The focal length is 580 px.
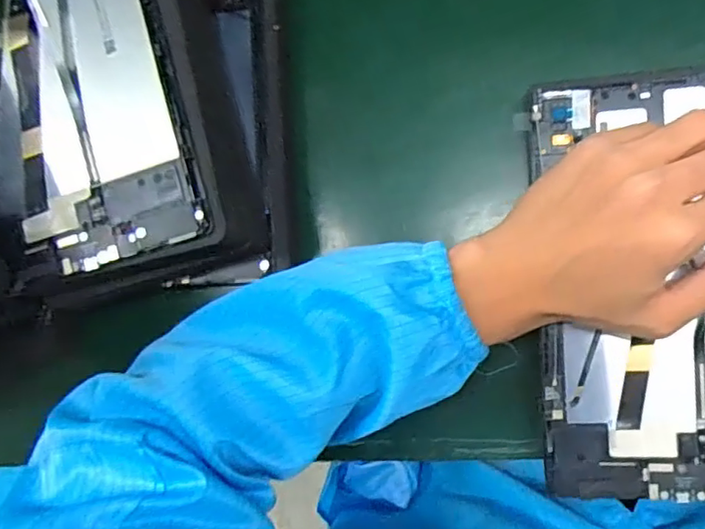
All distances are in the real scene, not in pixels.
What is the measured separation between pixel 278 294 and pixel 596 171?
0.559ft

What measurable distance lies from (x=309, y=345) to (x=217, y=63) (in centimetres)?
19.3

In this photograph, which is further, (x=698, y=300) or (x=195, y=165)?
(x=195, y=165)

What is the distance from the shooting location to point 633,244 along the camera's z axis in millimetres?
256

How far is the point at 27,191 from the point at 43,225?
0.02m

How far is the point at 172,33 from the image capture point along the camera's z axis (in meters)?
0.35

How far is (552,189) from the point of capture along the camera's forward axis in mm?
282

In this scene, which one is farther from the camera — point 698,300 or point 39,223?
point 39,223

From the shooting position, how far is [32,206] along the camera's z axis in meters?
0.37

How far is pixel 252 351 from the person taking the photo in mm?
308

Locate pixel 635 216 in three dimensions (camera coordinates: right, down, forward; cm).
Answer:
(13.1, -2.2, 25.1)

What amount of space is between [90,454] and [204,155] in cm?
16.6

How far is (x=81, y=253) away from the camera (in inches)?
14.13

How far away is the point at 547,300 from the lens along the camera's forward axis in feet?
0.95

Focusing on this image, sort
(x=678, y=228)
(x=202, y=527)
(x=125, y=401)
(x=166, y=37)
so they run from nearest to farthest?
(x=678, y=228)
(x=202, y=527)
(x=125, y=401)
(x=166, y=37)

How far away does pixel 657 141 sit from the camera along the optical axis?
263 mm

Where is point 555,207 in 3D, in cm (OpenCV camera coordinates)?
(10.3, -2.8, 27.9)

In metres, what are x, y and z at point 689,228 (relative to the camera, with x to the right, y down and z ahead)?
(0.154, -0.016, 0.244)

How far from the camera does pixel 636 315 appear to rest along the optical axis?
0.909 ft

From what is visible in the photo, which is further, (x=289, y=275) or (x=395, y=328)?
(x=289, y=275)

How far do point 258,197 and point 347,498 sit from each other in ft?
0.86

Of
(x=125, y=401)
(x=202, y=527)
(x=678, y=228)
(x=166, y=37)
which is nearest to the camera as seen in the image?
(x=678, y=228)

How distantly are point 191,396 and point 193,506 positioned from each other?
5.2cm
